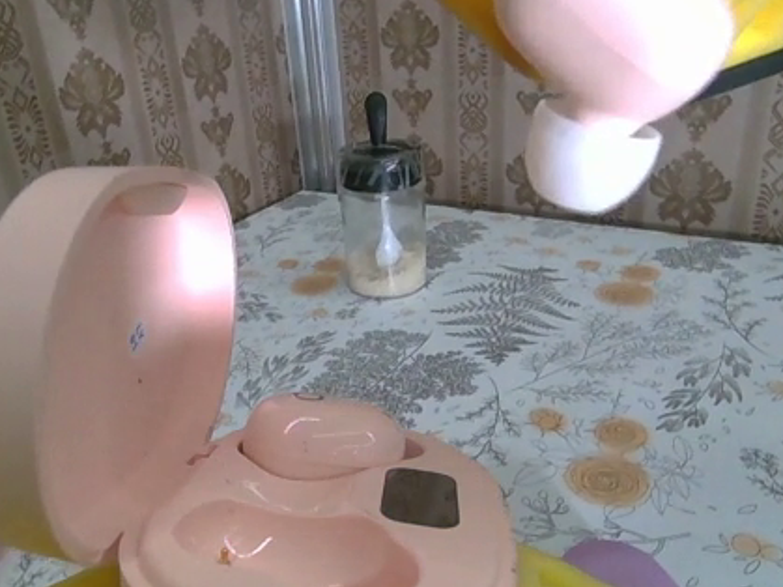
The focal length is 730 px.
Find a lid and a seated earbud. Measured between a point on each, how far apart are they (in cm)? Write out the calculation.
Lid: pixel (92, 354), depth ≈ 7.6 cm
Seated earbud: pixel (299, 436), depth ≈ 8.9 cm
Gap in the image plane ≈ 2.4 cm
Depth gap = 8.9 − 7.6 = 1.3 cm
Distance = √(gap in the image plane² + depth gap²) = √(2.4² + 1.3²) = 2.7 cm
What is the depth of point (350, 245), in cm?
56.3
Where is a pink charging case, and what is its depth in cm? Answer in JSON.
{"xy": [316, 558], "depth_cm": 7.3}
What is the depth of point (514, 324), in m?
0.508
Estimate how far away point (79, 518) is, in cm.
6.7
